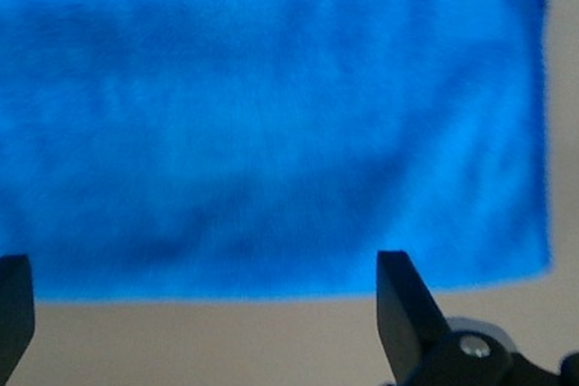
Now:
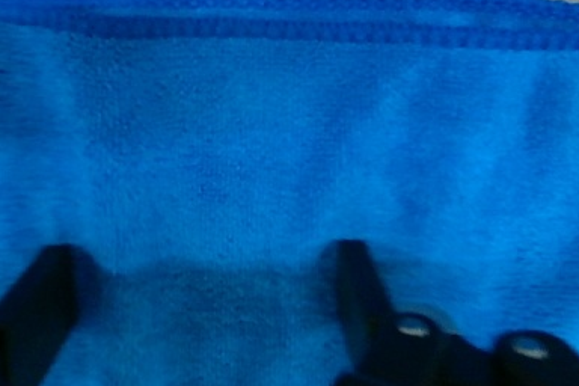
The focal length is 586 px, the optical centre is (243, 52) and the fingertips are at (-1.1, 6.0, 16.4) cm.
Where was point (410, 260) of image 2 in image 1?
[345, 102]
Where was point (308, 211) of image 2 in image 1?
[281, 76]
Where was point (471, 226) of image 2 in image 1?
[380, 78]
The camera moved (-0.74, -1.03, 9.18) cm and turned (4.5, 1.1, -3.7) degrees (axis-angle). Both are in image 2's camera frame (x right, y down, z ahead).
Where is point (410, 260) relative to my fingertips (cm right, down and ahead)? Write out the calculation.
In image 1: (345, 102)
Lens distortion: small
Corrected for the turn = (345, 102) rotated by (-4.5, -1.1, 3.7) degrees = (329, 155)
Disparity in y = 155 - 260 = -105 px
Pixels from centre = 155 - 52 = 103 px
Depth = (focal length × move down - pixels from centre × move ahead) / disparity = (586 × (-1.03) - 103 × 9.18) / (-105) = (-603.58 - 945.54) / (-105) = -1549.12 / (-105) = 14.8 cm
Right of the camera = (x - centre x) × depth / focal length = (410 - 243) × 14.8 / 586 = 4.2 cm
Down from the camera = (y - centre y) × depth / focal length = (260 - 52) × 14.8 / 586 = 5.3 cm
Offset = (right, down, depth) - fingertips = (4.2, 5.3, 14.8) - (-1.1, 6.0, 16.4) = (5.3, -0.7, -1.6) cm
Between the fingers? no
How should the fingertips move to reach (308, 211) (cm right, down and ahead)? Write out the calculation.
In image 1: (281, 76)
Lens distortion: small
Corrected for the turn = (281, 76) rotated by (-4.5, -1.1, 3.7) degrees = (267, 124)
Disparity in y = 124 - 211 = -87 px
Pixels from centre = 124 - 52 = 72 px
Depth = (focal length × move down - pixels from centre × move ahead) / disparity = (586 × (-1.03) - 72 × 9.18) / (-87) = (-603.58 - 660.96) / (-87) = -1264.54 / (-87) = 14.5 cm
Right of the camera = (x - centre x) × depth / focal length = (308 - 243) × 14.5 / 586 = 1.6 cm
Down from the camera = (y - centre y) × depth / focal length = (211 - 52) × 14.5 / 586 = 3.9 cm
Offset = (right, down, depth) - fingertips = (1.6, 3.9, 14.5) - (-1.1, 6.0, 16.4) = (2.7, -2.1, -1.9) cm
Between the fingers? no
